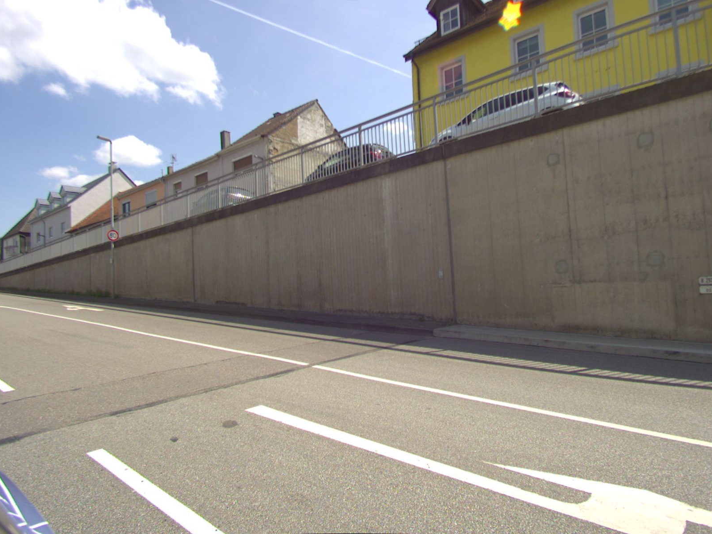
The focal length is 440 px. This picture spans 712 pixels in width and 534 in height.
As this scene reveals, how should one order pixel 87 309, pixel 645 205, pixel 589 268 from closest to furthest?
pixel 645 205 → pixel 589 268 → pixel 87 309

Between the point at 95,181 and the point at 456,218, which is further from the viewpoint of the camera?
the point at 95,181

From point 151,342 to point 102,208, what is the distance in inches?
1911

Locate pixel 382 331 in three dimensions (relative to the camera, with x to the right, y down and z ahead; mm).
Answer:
(612, 1464, 10364)

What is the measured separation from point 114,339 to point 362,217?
673 cm

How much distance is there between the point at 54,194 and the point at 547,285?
59.6 meters

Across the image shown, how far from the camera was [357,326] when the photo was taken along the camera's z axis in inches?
431

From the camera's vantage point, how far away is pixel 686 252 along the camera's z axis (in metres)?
7.67

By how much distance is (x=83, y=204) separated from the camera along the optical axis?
4941 centimetres

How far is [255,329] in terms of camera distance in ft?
36.9

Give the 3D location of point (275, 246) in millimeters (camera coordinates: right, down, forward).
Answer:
(-2700, -653, 14836)

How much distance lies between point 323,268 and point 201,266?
7.05 m

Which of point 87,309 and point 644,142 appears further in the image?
point 87,309

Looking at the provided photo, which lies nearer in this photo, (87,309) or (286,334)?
(286,334)

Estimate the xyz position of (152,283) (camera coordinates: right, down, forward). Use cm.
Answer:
(-955, 74, 2079)

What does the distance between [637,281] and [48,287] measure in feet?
118

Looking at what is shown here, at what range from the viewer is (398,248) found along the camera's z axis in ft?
37.7

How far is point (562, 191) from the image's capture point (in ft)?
29.3

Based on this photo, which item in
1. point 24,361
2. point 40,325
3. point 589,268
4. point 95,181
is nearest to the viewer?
point 24,361

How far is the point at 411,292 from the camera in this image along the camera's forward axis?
441 inches

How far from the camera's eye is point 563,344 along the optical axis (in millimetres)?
7914

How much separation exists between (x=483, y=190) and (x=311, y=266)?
586 centimetres

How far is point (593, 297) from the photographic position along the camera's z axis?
8.56m
